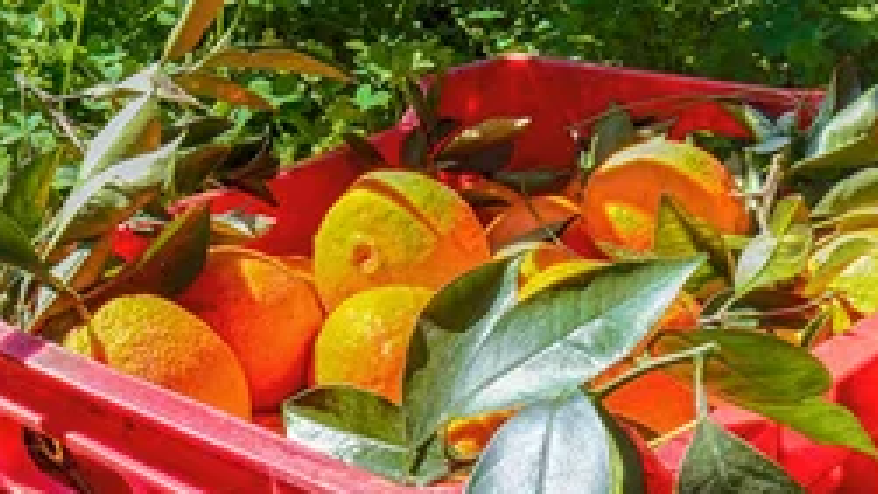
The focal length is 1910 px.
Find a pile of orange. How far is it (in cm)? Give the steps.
Location: (397, 278)
Endpoints: (75, 348), (746, 208)
Size in the image = √((746 - 75)² + (348 - 208)²) = 685 px
True size ≈ 32.0 cm
Distance from the camera = focal length · true size / size in the image = 1910 · 32.0 / 685 = 89.2 cm
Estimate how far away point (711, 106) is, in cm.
109.7
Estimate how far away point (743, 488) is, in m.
0.612
